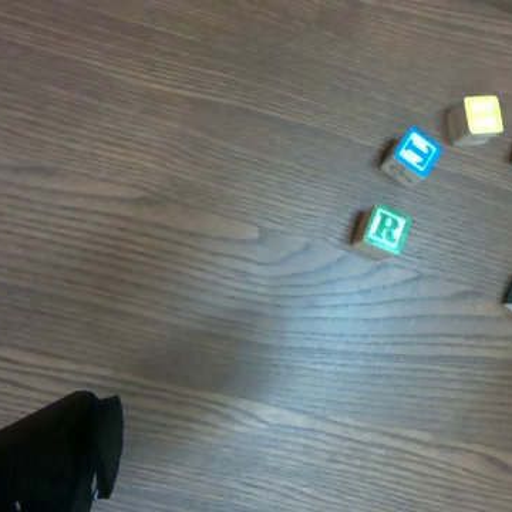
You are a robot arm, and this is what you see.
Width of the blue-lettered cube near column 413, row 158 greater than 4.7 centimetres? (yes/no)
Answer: no
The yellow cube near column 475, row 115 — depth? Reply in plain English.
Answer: Looking through the camera, the yellow cube near column 475, row 115 is about 36.0 centimetres away.
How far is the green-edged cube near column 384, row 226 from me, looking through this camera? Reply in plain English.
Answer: The distance between the lens and the green-edged cube near column 384, row 226 is 33.3 centimetres.
